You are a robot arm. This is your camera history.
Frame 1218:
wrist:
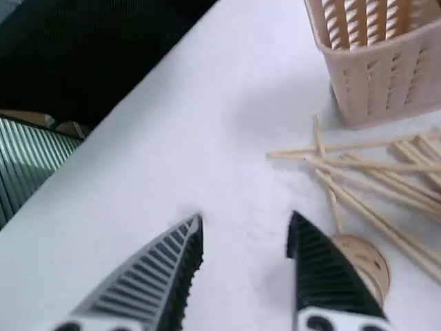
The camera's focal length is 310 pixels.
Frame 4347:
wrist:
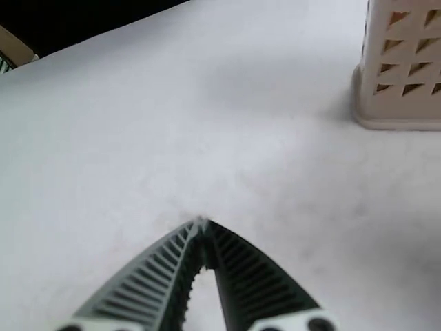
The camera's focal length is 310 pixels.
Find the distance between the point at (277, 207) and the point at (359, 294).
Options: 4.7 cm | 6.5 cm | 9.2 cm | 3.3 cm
6.5 cm
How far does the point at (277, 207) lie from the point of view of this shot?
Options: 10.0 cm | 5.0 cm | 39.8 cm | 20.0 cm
20.0 cm
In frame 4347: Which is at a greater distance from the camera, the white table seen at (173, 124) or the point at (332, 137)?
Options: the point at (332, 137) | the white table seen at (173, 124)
the white table seen at (173, 124)
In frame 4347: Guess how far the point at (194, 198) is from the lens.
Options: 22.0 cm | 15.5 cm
22.0 cm
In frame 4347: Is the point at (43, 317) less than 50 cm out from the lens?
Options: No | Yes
Yes
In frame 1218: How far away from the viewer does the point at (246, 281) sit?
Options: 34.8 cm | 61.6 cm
34.8 cm
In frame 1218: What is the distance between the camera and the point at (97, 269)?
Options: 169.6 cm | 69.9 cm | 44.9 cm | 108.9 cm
44.9 cm
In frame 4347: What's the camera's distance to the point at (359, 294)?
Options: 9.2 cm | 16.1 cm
16.1 cm
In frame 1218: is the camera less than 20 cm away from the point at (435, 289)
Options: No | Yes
No
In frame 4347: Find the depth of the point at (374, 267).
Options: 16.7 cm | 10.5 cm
16.7 cm
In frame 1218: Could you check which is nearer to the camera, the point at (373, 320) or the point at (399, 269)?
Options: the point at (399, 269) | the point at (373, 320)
the point at (373, 320)
